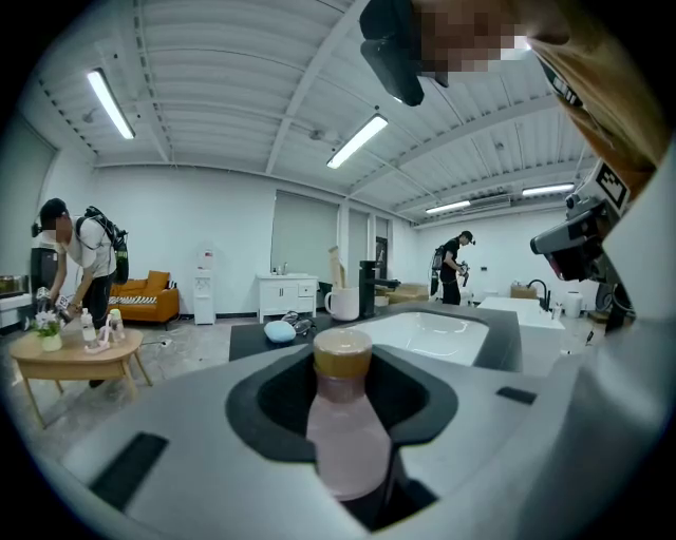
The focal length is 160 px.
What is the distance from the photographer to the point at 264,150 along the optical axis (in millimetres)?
2086

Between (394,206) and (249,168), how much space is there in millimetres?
3650

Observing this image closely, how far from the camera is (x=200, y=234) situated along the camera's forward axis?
210.9 cm

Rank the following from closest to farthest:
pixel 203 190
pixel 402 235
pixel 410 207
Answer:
pixel 203 190 < pixel 410 207 < pixel 402 235

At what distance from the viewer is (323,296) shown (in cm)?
313.9

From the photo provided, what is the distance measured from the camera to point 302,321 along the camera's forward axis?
367 mm

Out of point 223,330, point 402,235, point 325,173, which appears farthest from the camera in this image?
point 402,235

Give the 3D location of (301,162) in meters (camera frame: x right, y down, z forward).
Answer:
(-0.634, -1.889, 2.501)

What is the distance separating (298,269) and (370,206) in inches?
100.03

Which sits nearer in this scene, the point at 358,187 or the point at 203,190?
the point at 203,190

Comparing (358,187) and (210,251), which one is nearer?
(210,251)

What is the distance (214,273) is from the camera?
7.392ft

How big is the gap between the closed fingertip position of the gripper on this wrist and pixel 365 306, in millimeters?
409

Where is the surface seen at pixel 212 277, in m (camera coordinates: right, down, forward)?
(-1.847, 0.138, 2.020)

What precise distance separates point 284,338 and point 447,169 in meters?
3.545

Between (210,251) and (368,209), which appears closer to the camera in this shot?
(210,251)

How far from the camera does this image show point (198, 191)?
2034 millimetres

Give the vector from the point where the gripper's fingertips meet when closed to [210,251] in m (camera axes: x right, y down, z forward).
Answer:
(-1.919, -0.313, 1.927)

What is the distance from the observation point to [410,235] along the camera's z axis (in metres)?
4.917

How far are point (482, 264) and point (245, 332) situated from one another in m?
5.178

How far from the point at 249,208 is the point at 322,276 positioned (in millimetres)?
1969

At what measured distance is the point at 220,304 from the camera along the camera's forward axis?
7.494 ft

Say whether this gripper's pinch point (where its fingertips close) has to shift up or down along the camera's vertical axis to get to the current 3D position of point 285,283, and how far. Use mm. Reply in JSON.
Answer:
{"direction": "down", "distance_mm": 177}

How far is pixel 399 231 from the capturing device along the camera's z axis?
4633mm

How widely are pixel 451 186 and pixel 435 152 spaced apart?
1522 mm

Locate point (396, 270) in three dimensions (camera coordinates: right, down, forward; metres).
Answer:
(1.746, 0.055, 4.522)

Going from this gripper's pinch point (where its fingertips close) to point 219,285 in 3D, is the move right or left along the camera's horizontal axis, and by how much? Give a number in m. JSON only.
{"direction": "left", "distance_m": 1.963}
